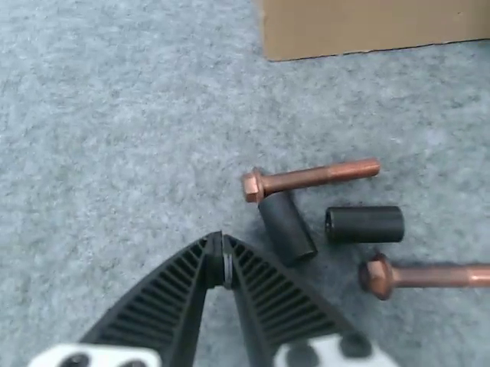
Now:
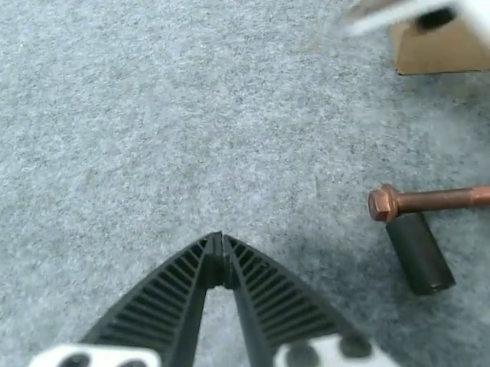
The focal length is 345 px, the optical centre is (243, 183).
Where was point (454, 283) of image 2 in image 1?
[317, 252]
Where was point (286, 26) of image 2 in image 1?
[161, 15]
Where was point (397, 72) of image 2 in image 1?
[267, 59]
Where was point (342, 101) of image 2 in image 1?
[218, 89]
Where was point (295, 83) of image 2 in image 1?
[172, 74]
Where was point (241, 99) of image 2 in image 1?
[117, 92]
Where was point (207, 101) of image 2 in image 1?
[80, 96]
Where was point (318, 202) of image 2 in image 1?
[198, 192]
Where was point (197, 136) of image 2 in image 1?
[70, 135]
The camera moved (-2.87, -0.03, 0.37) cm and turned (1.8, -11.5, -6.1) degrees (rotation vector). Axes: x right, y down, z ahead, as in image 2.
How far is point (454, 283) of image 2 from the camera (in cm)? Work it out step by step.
Match in image 1: (317, 252)
Lens distortion: small
With the camera's turn undone = (317, 252) rotated by (-1.8, 11.5, 6.1) degrees = (385, 280)
Shift in x = 385 - 454 = -69 px
Pixels from centre = 385 - 243 = 142 px
Depth = (focal length * move right - pixels from centre * move ahead) / shift = (345 * (-2.87) - 142 * 0.37) / (-69) = (-990.15 - 52.54) / (-69) = -1042.69 / (-69) = 15.1 cm
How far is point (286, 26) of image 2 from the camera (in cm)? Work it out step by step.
Match in image 1: (161, 15)
Lens distortion: small
With the camera's turn undone = (161, 15) rotated by (-1.8, 11.5, 6.1) degrees = (249, 28)
Shift in x = 249 - 286 = -37 px
Pixels from centre = 249 - 243 = 6 px
Depth = (focal length * move right - pixels from centre * move ahead) / shift = (345 * (-2.87) - 6 * 0.37) / (-37) = (-990.15 - 2.22) / (-37) = -992.37 / (-37) = 26.8 cm
